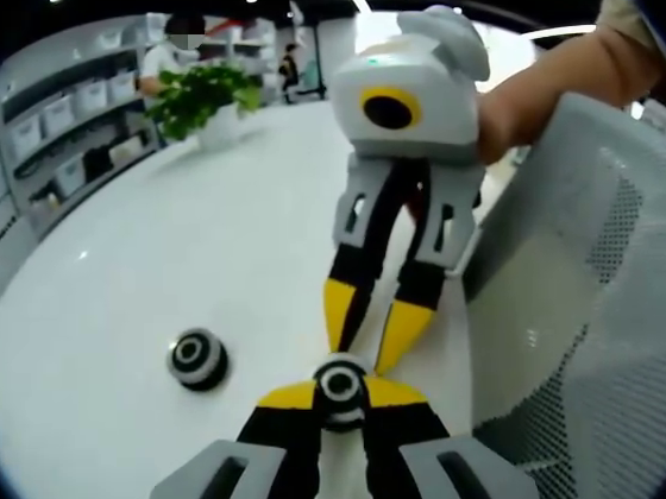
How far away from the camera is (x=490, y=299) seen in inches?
7.55

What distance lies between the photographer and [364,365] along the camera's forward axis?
12.7 centimetres

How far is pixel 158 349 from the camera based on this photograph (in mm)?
157

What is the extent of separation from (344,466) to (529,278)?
0.188 metres

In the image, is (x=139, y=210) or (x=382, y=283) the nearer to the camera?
(x=382, y=283)

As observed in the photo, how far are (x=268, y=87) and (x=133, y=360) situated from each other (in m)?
4.327

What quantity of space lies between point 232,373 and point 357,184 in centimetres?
14.8

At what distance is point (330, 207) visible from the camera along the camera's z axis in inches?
11.87

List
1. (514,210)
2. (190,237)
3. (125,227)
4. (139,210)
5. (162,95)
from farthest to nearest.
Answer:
(162,95)
(139,210)
(125,227)
(190,237)
(514,210)

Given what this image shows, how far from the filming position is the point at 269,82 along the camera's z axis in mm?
3362

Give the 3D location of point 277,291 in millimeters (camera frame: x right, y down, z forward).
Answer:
(-45, 34, 201)

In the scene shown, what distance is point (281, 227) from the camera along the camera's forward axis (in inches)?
10.84

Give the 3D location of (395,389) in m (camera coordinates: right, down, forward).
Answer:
(0.026, 0.057, 0.090)

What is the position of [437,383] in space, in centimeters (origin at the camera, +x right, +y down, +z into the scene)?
(6.4, 8.1, 13.0)

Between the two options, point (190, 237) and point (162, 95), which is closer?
point (190, 237)

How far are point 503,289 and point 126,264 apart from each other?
0.427 metres

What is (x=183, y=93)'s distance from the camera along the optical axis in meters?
0.504

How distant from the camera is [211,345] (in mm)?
142

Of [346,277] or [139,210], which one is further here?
[139,210]

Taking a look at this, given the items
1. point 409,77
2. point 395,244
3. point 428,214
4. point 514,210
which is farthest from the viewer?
point 395,244

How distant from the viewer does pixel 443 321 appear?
16.5 centimetres

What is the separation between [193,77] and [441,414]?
839 mm

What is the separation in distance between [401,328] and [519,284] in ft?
0.418
